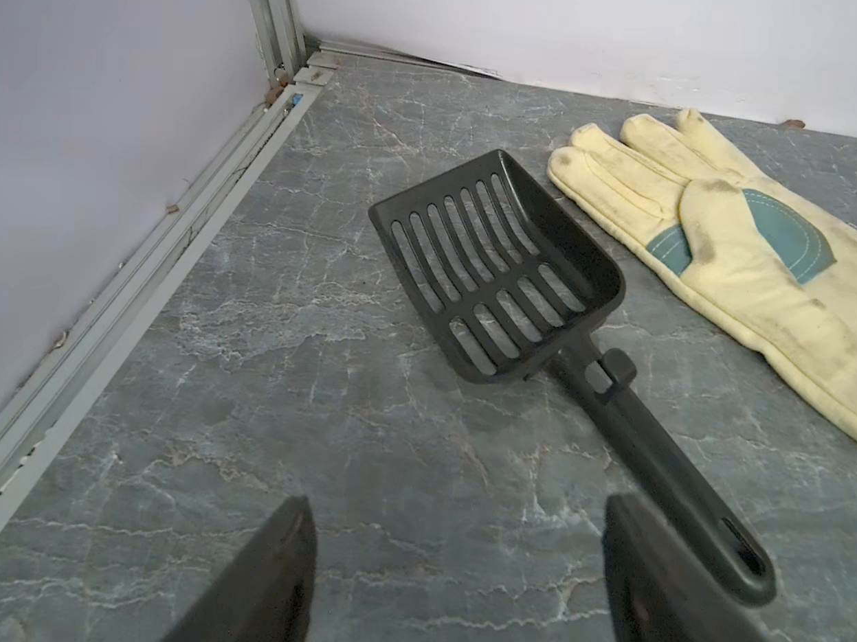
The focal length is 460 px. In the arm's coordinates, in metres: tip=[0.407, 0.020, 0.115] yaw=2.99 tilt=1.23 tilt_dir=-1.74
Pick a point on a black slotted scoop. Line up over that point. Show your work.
Black slotted scoop: pixel (495, 272)
Going straight down, the gripper lands at: (439, 611)
Offset right in the picture: about 0.029 m
Offset up in the picture: about 0.148 m
Picture right, in the arm's axes = (cos(yaw), sin(yaw)) = (cos(2.99), sin(2.99)) = (-0.989, 0.151)
Picture up, in the arm's axes = (-sin(yaw), cos(yaw)) = (-0.151, -0.989)
Move = offset right * picture right + offset up * picture up = 0.029 * (-0.989, 0.151) + 0.148 * (-0.151, -0.989) = (-0.051, -0.142) m
Goal = tip + move = (0.407, 0.020) + (-0.051, -0.142) = (0.356, -0.122) m
Distance to move = sqrt((-0.051)^2 + (-0.142)^2) = 0.151 m
Lined up before the move (within 0.02 m)? 0.151 >= 0.02, so no
